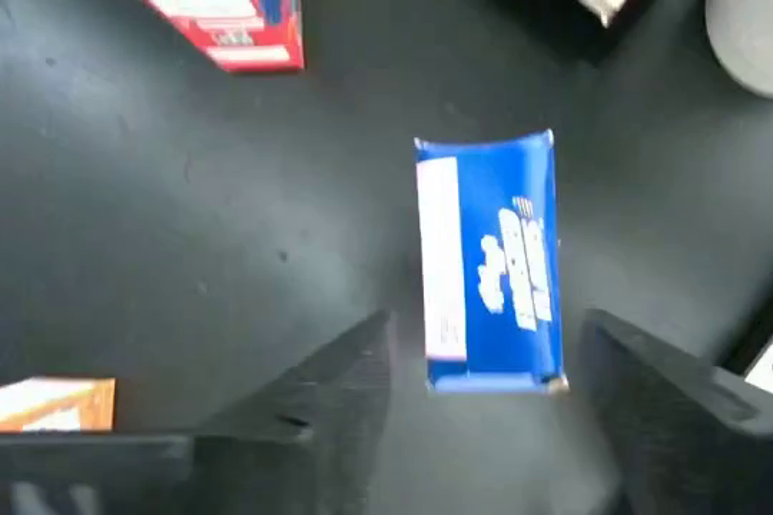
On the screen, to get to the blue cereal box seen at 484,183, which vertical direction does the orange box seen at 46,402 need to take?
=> up
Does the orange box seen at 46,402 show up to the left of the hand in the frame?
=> yes
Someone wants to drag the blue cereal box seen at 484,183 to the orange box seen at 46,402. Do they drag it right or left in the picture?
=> left
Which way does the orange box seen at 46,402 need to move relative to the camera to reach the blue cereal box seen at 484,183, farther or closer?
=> closer
